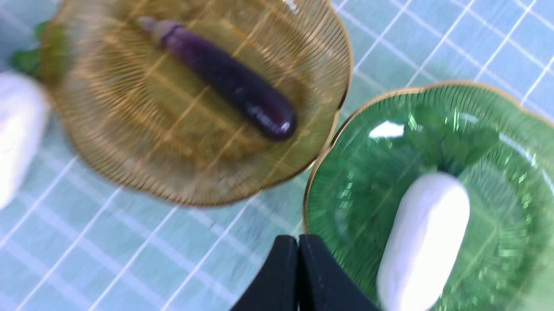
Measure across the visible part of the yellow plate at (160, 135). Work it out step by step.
Actual size: about 24.2 cm
Edge pixels: (55, 102), (342, 102)
Size in the image = 342 - 55 = 287 px
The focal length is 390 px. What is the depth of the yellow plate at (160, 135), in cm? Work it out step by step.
Distance = focal length * actual size / size in the image = 390 * 24.2 / 287 = 32.9 cm
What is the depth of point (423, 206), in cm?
31.7
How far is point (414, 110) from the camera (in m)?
0.340
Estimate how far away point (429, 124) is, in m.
0.347
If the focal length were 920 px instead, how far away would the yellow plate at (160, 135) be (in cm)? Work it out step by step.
Distance = focal length * actual size / size in the image = 920 * 24.2 / 287 = 77.6 cm
